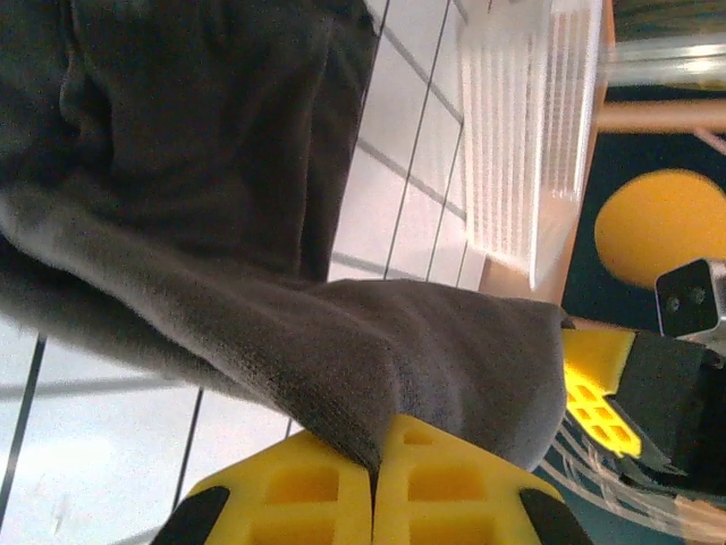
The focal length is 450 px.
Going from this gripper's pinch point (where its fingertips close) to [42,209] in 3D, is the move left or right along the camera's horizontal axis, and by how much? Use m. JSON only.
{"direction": "left", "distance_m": 0.132}

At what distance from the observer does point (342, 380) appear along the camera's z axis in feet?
0.271

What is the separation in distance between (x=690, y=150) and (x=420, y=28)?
1.610ft

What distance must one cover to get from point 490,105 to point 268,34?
0.305 metres

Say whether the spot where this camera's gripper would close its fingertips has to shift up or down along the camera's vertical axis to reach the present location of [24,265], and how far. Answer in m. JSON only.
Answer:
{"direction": "up", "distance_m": 0.038}

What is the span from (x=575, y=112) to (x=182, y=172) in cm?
59.0

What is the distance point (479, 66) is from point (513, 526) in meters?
0.514

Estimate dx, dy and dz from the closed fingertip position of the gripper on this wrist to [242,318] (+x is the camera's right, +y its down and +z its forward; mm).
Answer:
(-26, -25, 1)

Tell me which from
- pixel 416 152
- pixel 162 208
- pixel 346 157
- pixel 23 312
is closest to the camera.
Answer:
pixel 23 312

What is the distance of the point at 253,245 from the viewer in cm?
27.8

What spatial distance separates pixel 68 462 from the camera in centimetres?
22.9

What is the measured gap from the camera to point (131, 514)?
0.869ft

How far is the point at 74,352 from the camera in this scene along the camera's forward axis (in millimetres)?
222

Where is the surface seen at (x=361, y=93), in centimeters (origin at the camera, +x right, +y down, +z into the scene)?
(0.0, -14.4, 35.5)

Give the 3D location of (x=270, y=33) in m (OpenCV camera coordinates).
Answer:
(-0.054, -0.144, 0.266)

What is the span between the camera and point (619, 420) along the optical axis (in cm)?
20.3

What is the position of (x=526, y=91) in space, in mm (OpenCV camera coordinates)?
(169, -187, 453)

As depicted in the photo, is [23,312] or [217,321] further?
[23,312]

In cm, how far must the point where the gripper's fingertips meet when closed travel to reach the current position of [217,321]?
4.0

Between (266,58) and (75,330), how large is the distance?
18.4 centimetres

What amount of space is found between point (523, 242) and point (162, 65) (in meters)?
0.436

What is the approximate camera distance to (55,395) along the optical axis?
218 mm

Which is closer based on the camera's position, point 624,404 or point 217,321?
point 217,321

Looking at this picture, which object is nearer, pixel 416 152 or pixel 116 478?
pixel 116 478

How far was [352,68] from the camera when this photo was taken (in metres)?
0.337

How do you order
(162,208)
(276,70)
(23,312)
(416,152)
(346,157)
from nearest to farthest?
(23,312) < (162,208) < (276,70) < (346,157) < (416,152)

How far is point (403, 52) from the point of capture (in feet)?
1.349
